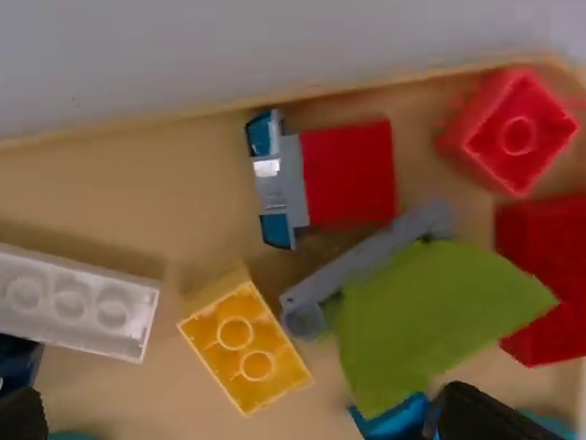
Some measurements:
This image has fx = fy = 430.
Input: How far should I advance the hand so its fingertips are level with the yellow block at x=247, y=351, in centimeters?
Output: The yellow block at x=247, y=351 is 6.3cm ahead.
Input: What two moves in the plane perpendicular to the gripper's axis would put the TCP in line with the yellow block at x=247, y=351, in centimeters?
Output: The gripper should go 0.1cm right and 3.4cm down.
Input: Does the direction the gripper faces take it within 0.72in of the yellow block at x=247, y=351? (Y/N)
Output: N
